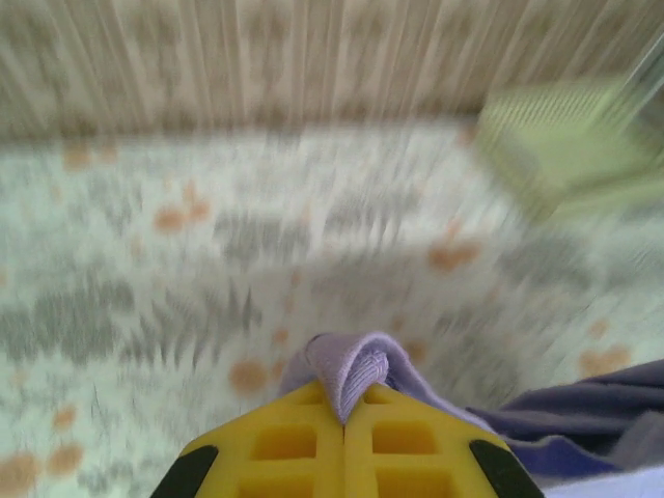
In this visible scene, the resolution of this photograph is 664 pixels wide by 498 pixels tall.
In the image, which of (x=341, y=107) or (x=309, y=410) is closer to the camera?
(x=309, y=410)

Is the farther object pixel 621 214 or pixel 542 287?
pixel 621 214

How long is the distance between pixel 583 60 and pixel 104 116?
795 mm

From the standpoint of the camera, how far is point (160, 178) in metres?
0.568

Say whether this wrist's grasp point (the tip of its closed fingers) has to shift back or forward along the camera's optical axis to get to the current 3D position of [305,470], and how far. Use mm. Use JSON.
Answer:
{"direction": "back", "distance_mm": 35}

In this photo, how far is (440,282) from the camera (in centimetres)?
52.1

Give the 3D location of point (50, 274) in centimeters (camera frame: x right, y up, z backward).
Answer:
(-33.5, -2.9, -46.9)

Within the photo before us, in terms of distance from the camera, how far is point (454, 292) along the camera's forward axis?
515mm

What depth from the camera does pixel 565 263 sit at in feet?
1.842

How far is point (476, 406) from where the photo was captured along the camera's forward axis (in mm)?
437

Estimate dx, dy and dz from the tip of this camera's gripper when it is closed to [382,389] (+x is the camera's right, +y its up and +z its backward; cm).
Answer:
(0.8, 0.5, 1.0)

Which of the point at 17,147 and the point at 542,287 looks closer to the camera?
the point at 542,287

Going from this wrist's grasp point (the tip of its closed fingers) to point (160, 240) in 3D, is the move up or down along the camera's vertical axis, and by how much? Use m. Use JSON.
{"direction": "up", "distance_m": 0.046}

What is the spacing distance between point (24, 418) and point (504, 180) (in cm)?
66.3

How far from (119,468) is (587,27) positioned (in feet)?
2.872

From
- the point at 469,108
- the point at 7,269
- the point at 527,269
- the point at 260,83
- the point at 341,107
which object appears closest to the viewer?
the point at 7,269

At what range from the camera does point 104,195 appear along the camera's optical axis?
21.33 inches

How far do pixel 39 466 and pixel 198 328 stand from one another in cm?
18.1

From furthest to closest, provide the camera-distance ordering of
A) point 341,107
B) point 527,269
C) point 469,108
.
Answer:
1. point 469,108
2. point 341,107
3. point 527,269

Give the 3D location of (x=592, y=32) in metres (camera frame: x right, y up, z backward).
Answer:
(0.424, 0.358, -0.659)

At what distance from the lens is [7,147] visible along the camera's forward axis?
0.572m

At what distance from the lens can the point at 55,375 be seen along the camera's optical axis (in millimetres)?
409

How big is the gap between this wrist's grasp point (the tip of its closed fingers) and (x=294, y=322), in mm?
383

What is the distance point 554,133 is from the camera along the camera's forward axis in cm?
71.5

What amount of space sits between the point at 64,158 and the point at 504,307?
0.637 m

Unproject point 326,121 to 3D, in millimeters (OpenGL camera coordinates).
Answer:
(-16, 216, -682)

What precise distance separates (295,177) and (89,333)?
1.079 feet
